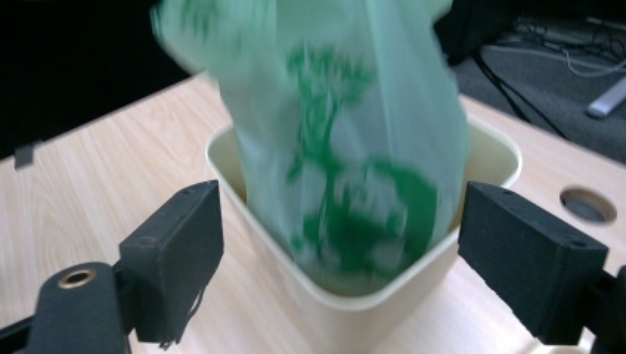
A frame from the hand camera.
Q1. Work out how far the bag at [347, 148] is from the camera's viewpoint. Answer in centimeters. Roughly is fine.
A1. Its depth is about 13 cm.

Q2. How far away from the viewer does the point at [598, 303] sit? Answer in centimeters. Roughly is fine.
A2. Around 6 cm.

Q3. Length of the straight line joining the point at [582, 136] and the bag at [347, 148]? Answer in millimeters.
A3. It's about 1590 mm.

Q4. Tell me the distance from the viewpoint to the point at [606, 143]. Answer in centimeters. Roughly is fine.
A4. 125 cm or so.

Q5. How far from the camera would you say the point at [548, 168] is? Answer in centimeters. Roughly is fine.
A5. The camera is 37 cm from the point at [548, 168].

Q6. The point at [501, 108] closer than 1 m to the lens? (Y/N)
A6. N

